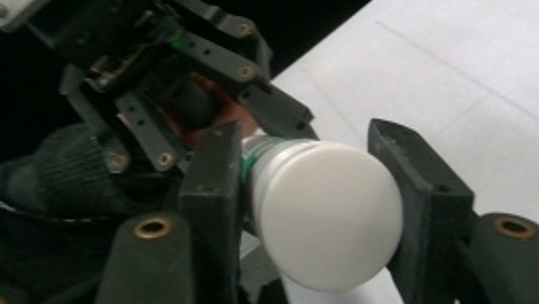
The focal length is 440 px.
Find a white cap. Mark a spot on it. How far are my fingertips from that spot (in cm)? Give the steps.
Where the fingertips would meet: pixel (300, 165), depth ≈ 11.2 cm
White cap: pixel (324, 214), depth ≈ 8.1 cm
Ahead = object depth - fingertip depth = 8.1 - 11.2 = -3.1 cm
Right of the fingertips ≈ 0.2 cm
Down from the fingertips ≈ 0.7 cm
Straight-line distance = √(ahead² + right² + down²) = √((-3.1)² + 0.2² + 0.7²) = 3.2 cm
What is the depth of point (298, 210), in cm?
8.0
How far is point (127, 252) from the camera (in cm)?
6.5
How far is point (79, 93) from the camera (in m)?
0.192
